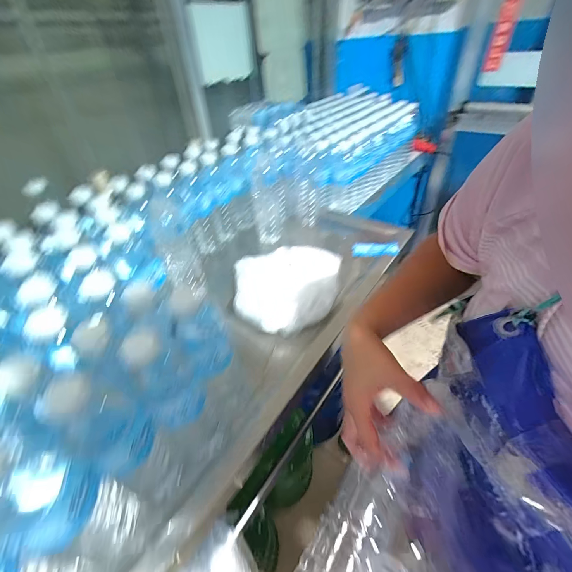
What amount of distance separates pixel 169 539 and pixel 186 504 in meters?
0.033

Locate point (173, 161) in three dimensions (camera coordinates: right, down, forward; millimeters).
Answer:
(-232, -258, 593)

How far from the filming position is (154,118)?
2.987ft

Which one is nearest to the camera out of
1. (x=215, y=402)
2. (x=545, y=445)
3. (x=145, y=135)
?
(x=545, y=445)

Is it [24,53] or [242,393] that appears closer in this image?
[242,393]

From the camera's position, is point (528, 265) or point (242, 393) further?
point (242, 393)

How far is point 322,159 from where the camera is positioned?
2.495 ft

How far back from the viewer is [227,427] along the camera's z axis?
0.397 meters

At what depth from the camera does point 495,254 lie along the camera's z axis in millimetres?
232

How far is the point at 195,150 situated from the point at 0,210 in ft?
3.429

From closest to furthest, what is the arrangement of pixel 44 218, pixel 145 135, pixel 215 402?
pixel 215 402, pixel 44 218, pixel 145 135

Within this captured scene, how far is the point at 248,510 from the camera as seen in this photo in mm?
563

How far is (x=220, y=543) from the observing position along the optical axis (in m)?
0.521

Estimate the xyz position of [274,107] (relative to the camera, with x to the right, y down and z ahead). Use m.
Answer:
(-0.035, -0.528, 0.846)

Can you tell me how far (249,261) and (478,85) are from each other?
1181 millimetres

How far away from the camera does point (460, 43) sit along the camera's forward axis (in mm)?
1102

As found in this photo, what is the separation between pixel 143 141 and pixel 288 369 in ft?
3.198

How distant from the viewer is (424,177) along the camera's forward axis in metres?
1.417

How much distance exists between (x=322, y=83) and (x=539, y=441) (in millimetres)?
1572

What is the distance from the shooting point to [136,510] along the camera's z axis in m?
0.321

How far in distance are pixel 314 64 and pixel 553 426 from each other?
1.474 metres

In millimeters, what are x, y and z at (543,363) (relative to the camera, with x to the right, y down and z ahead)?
(173, 52, 193)

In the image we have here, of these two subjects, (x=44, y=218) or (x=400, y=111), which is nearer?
(x=44, y=218)
